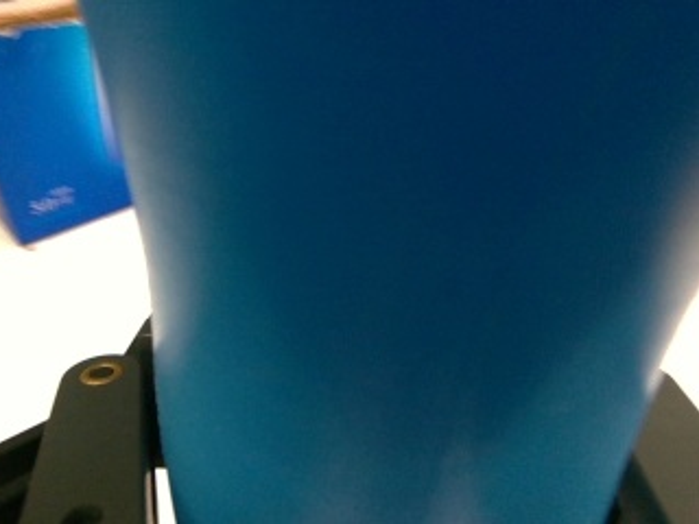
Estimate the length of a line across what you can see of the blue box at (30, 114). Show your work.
True span ≈ 15.7 cm
Edge pixels: (0, 33), (71, 226)
Span in the image = sqrt((71 - 0)^2 + (226 - 33)^2) = 206 px
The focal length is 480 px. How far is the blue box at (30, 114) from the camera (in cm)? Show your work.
Depth = focal length * true span / span in the image = 480 * 15.7 / 206 = 36.6 cm
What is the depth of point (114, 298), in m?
0.34
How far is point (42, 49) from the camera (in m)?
0.35
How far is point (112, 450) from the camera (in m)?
0.07
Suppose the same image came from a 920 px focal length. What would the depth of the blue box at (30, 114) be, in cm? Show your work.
Depth = focal length * true span / span in the image = 920 * 15.7 / 206 = 70.1 cm
